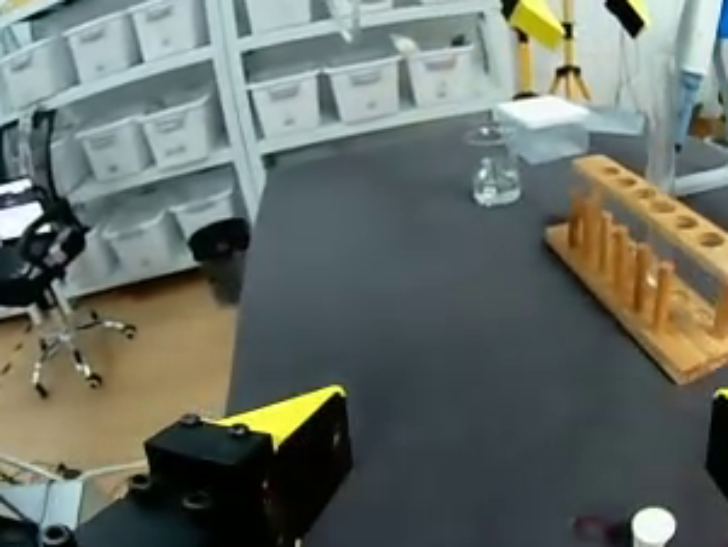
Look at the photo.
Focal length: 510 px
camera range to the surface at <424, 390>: 14.5 in
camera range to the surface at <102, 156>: 76.8 in
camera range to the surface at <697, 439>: 10.0 in
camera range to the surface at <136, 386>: 67.7 in
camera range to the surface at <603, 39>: 93.1 in
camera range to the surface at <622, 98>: 99.7 in
